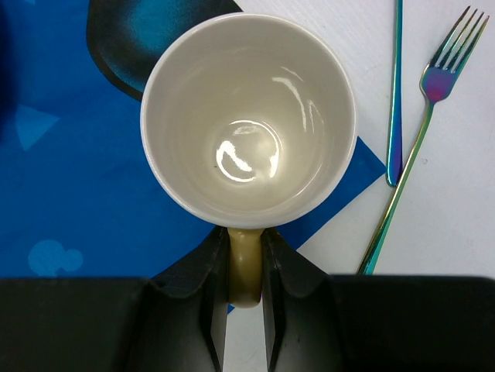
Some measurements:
**Question:** lateral delta fingertips to the shiny fork
**Answer:** 142 millimetres to the right

**Question:** Where along the depth axis is the shiny fork, counting from the camera?
**Answer:** about 215 millimetres

**Question:** For this image, determine the depth of the cream mug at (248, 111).
**Answer:** about 147 millimetres

